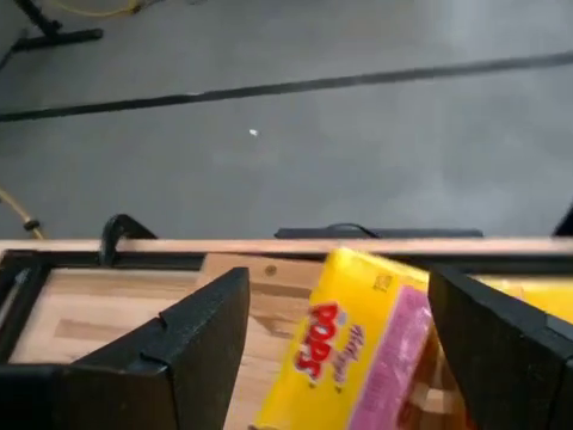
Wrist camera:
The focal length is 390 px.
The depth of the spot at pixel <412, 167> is 148.8 cm.
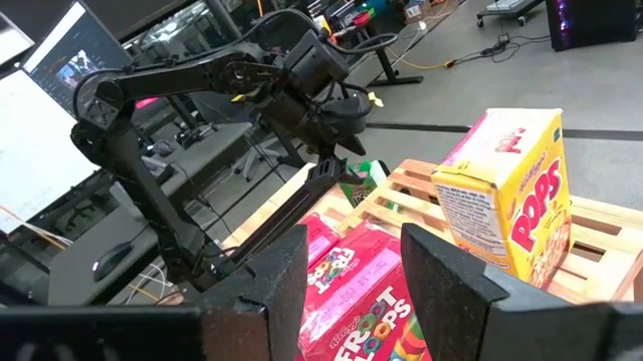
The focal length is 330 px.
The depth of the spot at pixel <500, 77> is 252.1 cm.
